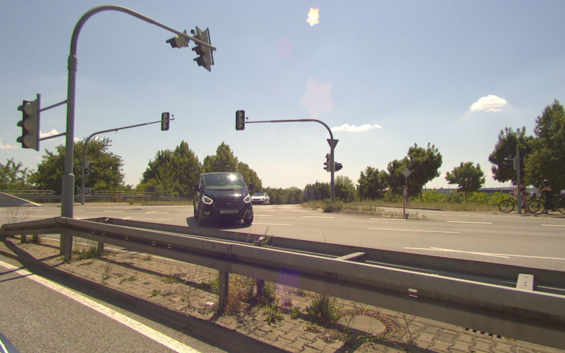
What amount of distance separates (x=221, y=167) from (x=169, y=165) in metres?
6.81

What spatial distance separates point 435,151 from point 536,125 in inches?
645

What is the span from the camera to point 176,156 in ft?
148

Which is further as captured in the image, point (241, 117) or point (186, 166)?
point (186, 166)

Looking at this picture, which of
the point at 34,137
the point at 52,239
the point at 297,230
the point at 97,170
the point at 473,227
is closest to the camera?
the point at 34,137

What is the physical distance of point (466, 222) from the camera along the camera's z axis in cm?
1298

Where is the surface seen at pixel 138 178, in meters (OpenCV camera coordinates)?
(-19.28, 0.30, 43.40)

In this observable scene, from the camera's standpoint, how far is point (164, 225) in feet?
39.4

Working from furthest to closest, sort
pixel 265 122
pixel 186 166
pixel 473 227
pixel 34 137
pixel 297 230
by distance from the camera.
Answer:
1. pixel 186 166
2. pixel 265 122
3. pixel 473 227
4. pixel 297 230
5. pixel 34 137

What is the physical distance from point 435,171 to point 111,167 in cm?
3916

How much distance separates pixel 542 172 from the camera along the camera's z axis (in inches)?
1055

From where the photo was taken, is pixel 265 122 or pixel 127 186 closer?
pixel 265 122

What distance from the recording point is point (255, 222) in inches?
519

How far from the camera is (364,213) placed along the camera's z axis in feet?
52.7

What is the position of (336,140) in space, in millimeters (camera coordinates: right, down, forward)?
(3331, -2182, 20944)

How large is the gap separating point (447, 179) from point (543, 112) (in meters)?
23.5

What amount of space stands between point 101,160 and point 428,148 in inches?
1569

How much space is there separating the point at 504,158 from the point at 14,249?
4097cm

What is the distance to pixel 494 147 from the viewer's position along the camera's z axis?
120ft

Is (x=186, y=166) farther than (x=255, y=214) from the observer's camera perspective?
Yes

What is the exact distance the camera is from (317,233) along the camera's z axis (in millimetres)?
10150

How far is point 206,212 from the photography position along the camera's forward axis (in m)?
11.8

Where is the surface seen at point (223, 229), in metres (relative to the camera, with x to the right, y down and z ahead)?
(-2.00, 1.72, 11.04)
